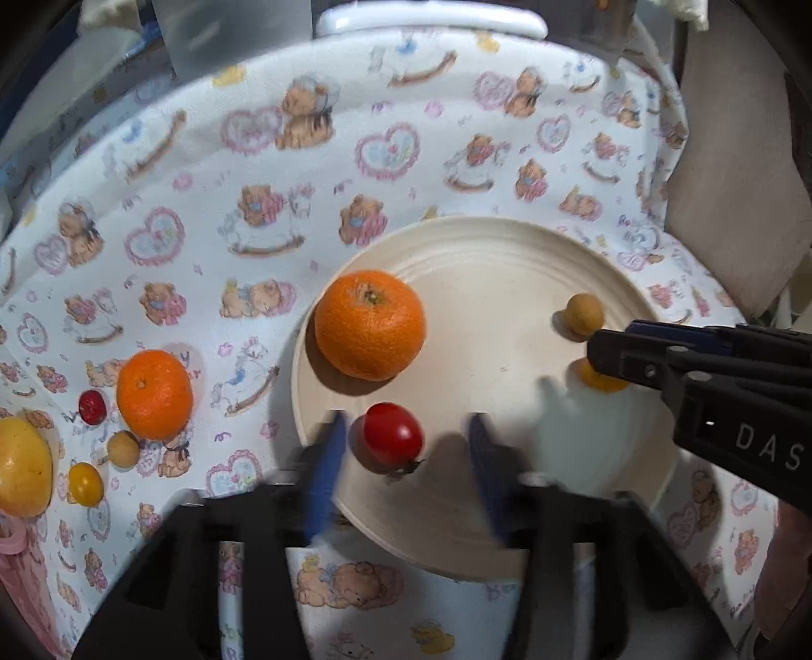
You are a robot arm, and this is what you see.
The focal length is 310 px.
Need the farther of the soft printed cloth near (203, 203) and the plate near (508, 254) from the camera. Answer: plate
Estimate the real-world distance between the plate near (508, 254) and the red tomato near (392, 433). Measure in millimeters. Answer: 136
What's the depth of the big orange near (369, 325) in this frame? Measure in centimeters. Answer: 12.3
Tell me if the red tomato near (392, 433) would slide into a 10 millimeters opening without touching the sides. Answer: nope
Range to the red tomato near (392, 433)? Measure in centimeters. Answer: 11.8
